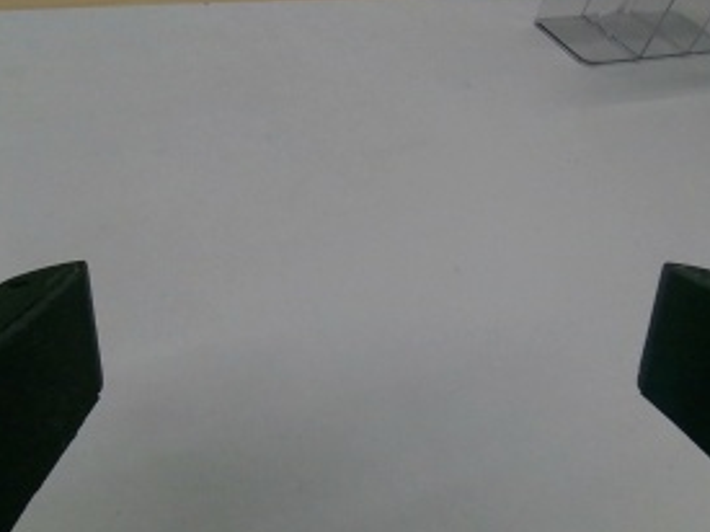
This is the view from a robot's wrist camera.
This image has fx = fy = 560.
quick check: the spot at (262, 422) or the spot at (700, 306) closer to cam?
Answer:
the spot at (700, 306)
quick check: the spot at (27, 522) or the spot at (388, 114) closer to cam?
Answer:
the spot at (27, 522)
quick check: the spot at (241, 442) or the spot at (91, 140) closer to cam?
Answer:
the spot at (241, 442)
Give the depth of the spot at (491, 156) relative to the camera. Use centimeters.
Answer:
roughly 27.3 cm
